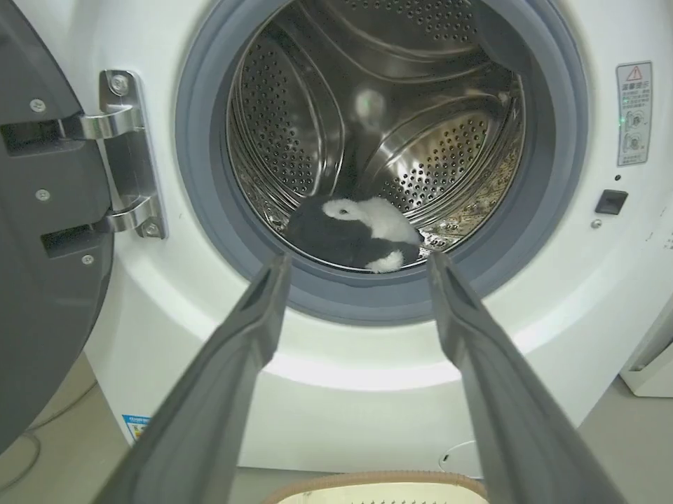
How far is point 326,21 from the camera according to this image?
0.554m

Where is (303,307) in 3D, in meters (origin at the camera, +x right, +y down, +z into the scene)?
(-0.035, 0.059, 0.366)

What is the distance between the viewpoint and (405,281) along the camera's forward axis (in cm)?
41.1

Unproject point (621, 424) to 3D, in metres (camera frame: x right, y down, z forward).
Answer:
(0.555, 0.340, 0.619)

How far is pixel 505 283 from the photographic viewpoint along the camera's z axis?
0.338 m

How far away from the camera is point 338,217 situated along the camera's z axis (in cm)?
47.0

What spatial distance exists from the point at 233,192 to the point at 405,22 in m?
0.418

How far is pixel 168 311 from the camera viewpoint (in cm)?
35.8

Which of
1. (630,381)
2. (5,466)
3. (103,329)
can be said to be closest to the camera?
(103,329)

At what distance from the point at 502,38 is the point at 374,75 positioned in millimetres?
371

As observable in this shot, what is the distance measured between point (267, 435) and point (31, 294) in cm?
32.2

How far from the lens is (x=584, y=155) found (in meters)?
0.261

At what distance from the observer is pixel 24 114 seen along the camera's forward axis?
21.2cm

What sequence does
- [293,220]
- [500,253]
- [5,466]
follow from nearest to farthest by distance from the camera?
1. [500,253]
2. [293,220]
3. [5,466]

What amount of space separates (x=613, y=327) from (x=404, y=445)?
297 millimetres

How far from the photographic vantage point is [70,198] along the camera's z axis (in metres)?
0.247

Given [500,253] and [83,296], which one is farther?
[500,253]

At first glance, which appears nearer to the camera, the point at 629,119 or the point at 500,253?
the point at 629,119

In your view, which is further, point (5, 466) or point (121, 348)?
point (5, 466)

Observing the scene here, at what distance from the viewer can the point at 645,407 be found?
64.7 centimetres

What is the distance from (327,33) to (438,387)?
0.564m

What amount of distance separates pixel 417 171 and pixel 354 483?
511 mm

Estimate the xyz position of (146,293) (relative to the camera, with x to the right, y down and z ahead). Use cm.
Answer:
(-18.3, 4.0, 34.6)
